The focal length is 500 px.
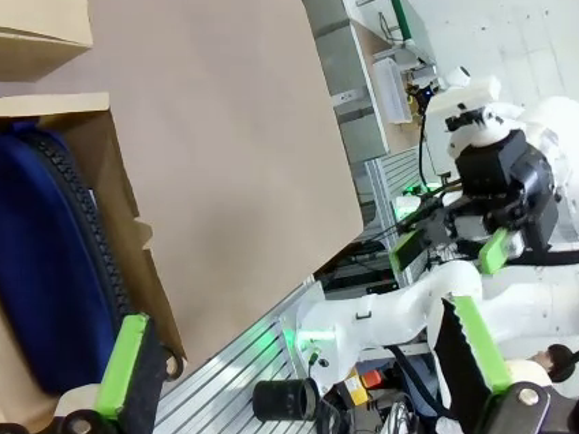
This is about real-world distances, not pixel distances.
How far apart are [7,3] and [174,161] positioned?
1.029 ft

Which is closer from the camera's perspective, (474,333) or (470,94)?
(474,333)

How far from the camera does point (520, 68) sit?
3.21 m

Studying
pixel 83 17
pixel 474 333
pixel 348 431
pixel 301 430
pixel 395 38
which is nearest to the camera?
pixel 474 333

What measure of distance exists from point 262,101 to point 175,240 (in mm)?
363

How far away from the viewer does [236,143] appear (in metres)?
0.73

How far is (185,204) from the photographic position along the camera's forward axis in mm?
596

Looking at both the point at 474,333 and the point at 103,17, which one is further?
the point at 103,17

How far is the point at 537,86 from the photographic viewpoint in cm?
317.6

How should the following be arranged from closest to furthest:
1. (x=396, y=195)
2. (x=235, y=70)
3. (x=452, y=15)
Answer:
1. (x=235, y=70)
2. (x=396, y=195)
3. (x=452, y=15)

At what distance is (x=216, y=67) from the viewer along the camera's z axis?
0.72m

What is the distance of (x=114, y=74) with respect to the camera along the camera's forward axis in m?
0.52

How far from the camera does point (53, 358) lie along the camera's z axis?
0.35 meters

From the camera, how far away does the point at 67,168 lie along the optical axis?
13.21 inches

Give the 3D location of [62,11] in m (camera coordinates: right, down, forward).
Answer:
(-0.185, -0.166, 0.349)

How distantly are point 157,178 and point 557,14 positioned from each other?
3524 millimetres

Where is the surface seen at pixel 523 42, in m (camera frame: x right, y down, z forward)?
(1.709, -1.241, 3.166)

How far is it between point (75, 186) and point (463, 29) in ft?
11.84

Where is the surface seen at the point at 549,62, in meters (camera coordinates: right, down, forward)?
(1.878, -1.090, 3.103)

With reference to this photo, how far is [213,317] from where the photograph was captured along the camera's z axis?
60.6 cm

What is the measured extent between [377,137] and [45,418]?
1880mm

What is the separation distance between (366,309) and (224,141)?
1.624 feet

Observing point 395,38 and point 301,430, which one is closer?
point 301,430
